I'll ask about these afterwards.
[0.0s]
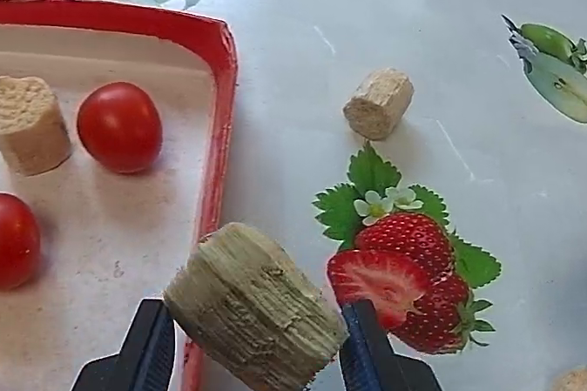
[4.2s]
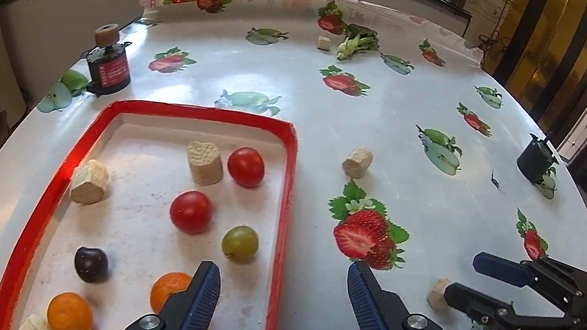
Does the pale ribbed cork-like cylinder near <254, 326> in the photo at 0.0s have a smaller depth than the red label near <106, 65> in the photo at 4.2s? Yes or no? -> Yes
